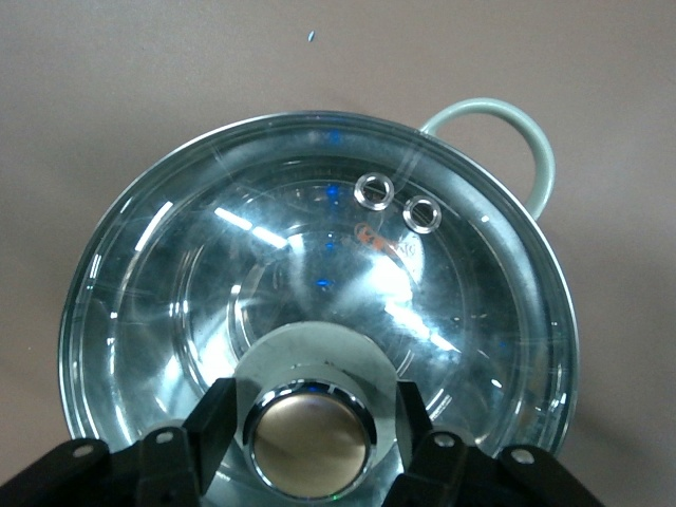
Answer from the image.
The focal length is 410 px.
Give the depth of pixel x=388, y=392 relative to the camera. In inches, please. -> 6.2
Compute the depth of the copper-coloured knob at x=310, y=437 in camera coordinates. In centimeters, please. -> 13.5
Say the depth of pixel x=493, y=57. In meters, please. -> 0.298
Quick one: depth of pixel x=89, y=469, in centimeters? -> 9.8
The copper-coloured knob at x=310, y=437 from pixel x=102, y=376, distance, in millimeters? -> 122
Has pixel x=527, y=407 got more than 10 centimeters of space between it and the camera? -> Yes.
